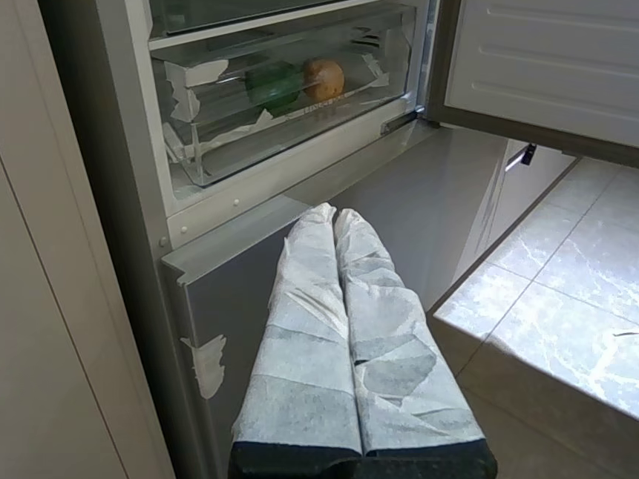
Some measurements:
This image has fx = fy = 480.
What's the distance from my viewpoint to the orange-brown ball @ (323, 78)?
[a] 27.8 in
[b] 14.5 in
[c] 53.3 in
[d] 102.2 in
a
What's the camera depth reading for the spot at (522, 218)?
[a] 48.0 in
[b] 78.5 in
b
Is the distance from the camera to the drawer @ (290, 98) greater than the distance to the spot at (598, 319)?
[a] No
[b] Yes
a
How far off is the spot at (17, 78) from whoever took this picture?
[a] 7.3 in
[b] 3.5 in
[c] 1.7 in
[d] 15.2 in
d
Between the spot at (74, 124) and the spot at (579, 15), which is nearer the lens?
[a] the spot at (74, 124)
[b] the spot at (579, 15)
a
distance from camera to the spot at (405, 127)?
[a] 33.0 in
[b] 18.9 in
[c] 57.9 in
a
Between the drawer @ (290, 98) and the spot at (598, 319), what's the distance?
[a] 54.9 in
[b] 29.6 in
[c] 15.9 in
a
